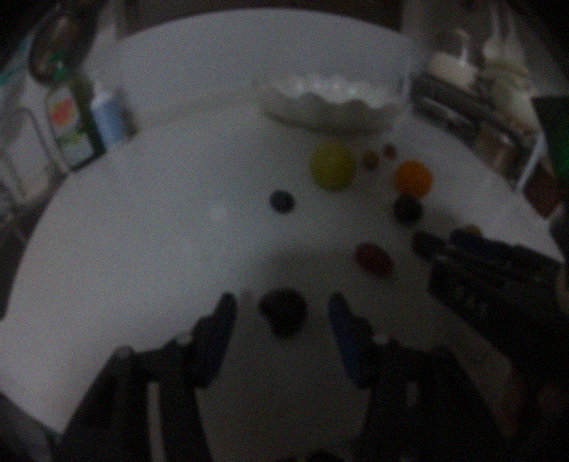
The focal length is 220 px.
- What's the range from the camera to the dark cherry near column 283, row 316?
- The distance between the camera and the dark cherry near column 283, row 316 comes out to 115 millimeters.
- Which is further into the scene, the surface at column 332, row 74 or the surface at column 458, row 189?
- In this photo, of the surface at column 332, row 74 and the surface at column 458, row 189, the more distant one is the surface at column 332, row 74.
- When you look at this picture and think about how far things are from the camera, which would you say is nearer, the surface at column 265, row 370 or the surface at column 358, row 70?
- The nearer to the camera, of the surface at column 265, row 370 and the surface at column 358, row 70, is the surface at column 265, row 370.
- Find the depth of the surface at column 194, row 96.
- From the lens, the surface at column 194, row 96 is about 387 millimeters away.
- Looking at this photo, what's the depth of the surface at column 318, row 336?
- The picture puts the surface at column 318, row 336 at a depth of 127 millimeters.
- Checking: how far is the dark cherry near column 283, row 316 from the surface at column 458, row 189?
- The distance from the dark cherry near column 283, row 316 to the surface at column 458, row 189 is 306 millimeters.
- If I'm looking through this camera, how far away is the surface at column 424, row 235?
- The surface at column 424, row 235 is at a depth of 141 millimeters.
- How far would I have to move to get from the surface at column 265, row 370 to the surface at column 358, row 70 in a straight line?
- Measured in 3D, the distance from the surface at column 265, row 370 to the surface at column 358, row 70 is 657 millimeters.
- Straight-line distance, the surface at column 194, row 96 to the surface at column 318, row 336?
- Straight-line distance, the surface at column 194, row 96 to the surface at column 318, row 336: 517 millimeters.
